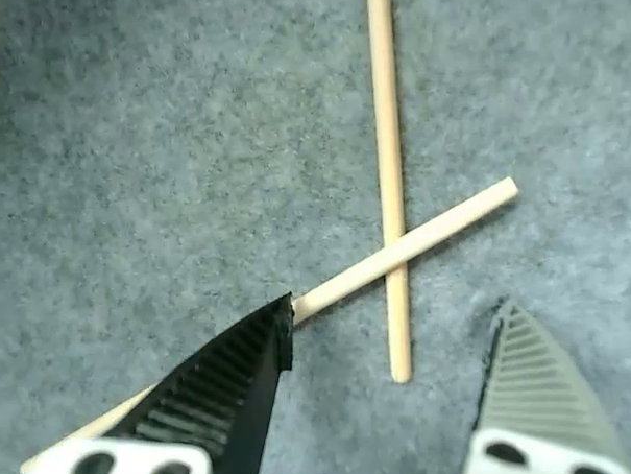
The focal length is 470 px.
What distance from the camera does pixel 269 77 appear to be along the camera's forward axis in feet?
0.44

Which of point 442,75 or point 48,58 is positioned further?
point 48,58

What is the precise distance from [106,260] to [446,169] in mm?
112

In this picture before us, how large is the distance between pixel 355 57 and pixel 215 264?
73 millimetres

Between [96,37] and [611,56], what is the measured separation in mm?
142

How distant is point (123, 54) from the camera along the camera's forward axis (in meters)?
0.14

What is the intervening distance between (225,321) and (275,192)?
0.04 meters

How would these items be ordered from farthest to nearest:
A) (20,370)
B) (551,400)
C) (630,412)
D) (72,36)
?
1. (20,370)
2. (72,36)
3. (630,412)
4. (551,400)

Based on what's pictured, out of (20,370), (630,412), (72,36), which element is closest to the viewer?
(630,412)

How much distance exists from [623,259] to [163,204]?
12.8 cm

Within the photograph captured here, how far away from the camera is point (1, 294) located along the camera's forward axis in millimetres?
172

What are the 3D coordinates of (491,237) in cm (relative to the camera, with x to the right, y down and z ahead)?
(4.7, 0.0, 12.6)

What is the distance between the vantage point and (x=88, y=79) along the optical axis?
0.15 m

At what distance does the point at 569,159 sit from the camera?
11.7 cm

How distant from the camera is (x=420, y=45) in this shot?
122mm

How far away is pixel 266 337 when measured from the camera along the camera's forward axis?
11.6 cm

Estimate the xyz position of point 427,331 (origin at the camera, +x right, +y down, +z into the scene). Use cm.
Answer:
(3.1, 2.7, 13.3)

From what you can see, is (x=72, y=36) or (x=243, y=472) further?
(x=72, y=36)

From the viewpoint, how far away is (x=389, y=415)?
139mm

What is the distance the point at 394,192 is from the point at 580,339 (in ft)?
0.20

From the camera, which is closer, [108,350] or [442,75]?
[442,75]

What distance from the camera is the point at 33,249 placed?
0.17 metres

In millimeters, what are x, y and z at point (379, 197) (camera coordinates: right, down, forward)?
(18, -11, 130)
